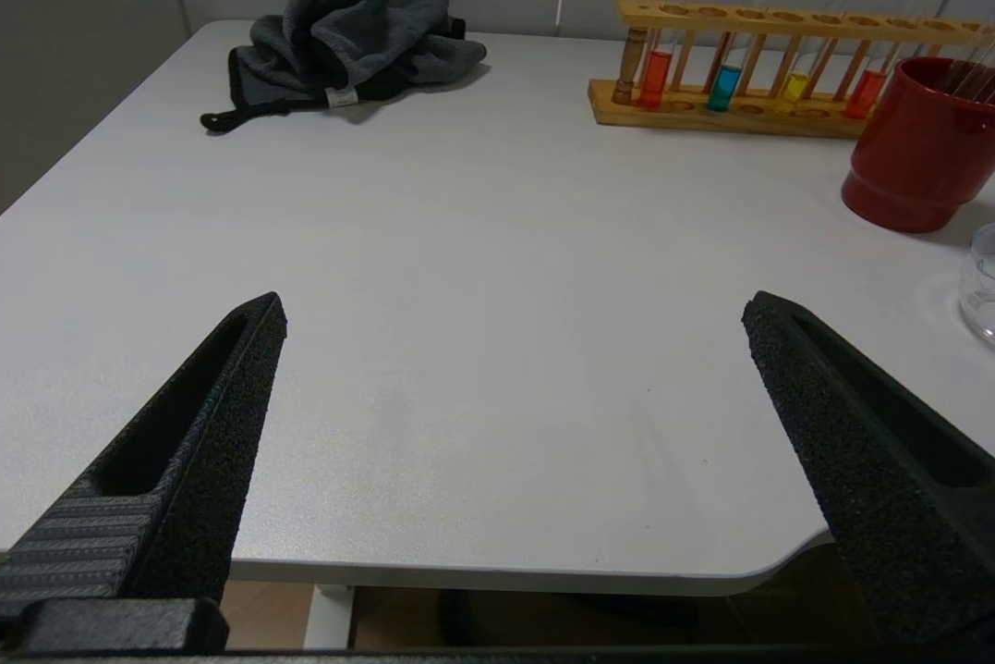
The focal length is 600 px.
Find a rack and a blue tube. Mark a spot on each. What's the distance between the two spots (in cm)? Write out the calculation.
Rack: pixel (816, 118), depth ≈ 48.9 cm
Blue tube: pixel (730, 72), depth ≈ 48.4 cm
Difference in the image plane ≈ 8.2 cm
Depth difference = 48.9 - 48.4 = 0.5 cm
Distance = sqrt(difference in the image plane^2 + depth difference^2) = sqrt(8.2^2 + 0.5^2) = 8.2 cm
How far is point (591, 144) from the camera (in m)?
0.451
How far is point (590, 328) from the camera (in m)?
0.312
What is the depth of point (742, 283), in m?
0.343
